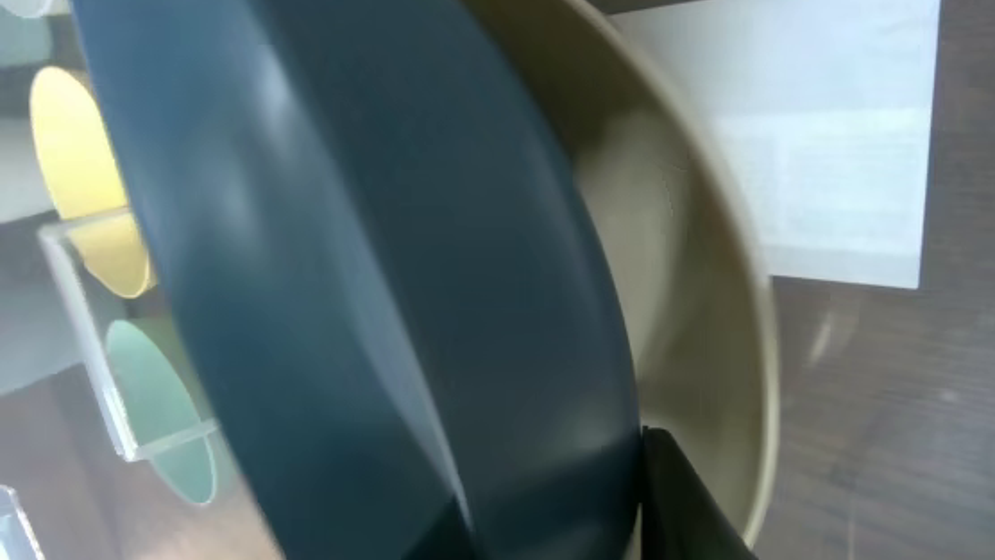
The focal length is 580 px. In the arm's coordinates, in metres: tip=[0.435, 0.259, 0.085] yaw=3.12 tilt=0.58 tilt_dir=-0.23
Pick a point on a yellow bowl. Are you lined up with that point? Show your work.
Yellow bowl: at (68, 135)
Where the gripper would land: (739, 290)
Gap right in the picture: about -0.375 m
Gap up in the picture: about 0.023 m
Picture right, in the arm's axes = (cos(yaw), sin(yaw)) = (cos(3.12), sin(3.12)) = (-1.000, 0.022)
Picture up, in the arm's axes = (-sin(yaw), cos(yaw)) = (-0.022, -1.000)
Move = gap right * picture right + gap up * picture up = -0.375 * (-1.000, 0.022) + 0.023 * (-0.022, -1.000) = (0.374, -0.031) m
Goal = tip + move = (0.435, 0.259) + (0.374, -0.031) = (0.809, 0.228) m
Distance to move = sqrt(0.374^2 + (-0.031)^2) = 0.375 m
Lined up (within 0.02 m)? 0.375 >= 0.02, so no
